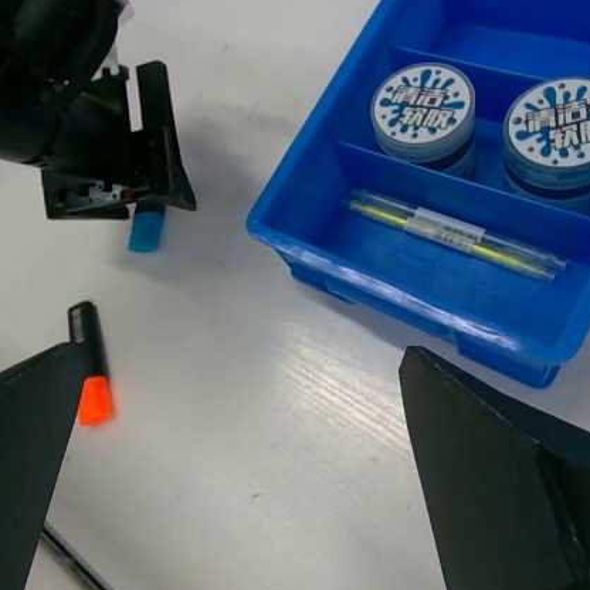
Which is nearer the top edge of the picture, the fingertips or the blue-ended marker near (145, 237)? the blue-ended marker near (145, 237)
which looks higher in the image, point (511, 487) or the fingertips the fingertips
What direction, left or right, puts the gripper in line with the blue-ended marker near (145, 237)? left
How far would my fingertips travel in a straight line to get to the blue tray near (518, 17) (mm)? 395 millimetres
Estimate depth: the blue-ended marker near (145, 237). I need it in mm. 468 millimetres
